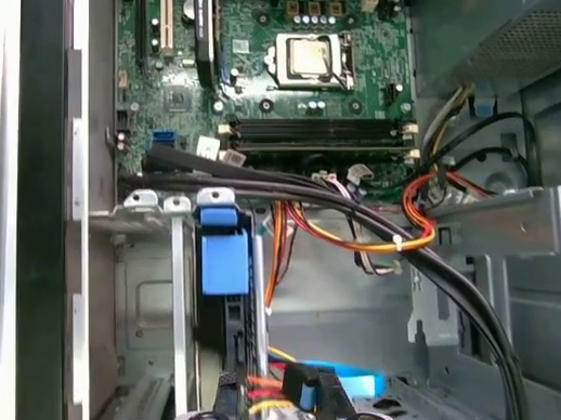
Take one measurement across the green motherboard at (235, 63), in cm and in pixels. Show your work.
True span: about 24.4 cm
Edge pixels: (116, 64), (409, 63)
Span in the image = sqrt((409 - 116)^2 + (64 - 63)^2) = 293 px
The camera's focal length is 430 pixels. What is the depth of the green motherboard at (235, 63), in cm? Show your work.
Distance = focal length * true span / span in the image = 430 * 24.4 / 293 = 35.8 cm
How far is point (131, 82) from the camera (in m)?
0.34
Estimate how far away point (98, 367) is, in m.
0.26
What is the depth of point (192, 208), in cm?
19.9
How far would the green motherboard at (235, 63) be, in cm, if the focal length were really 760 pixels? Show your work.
Distance = focal length * true span / span in the image = 760 * 24.4 / 293 = 63.3 cm
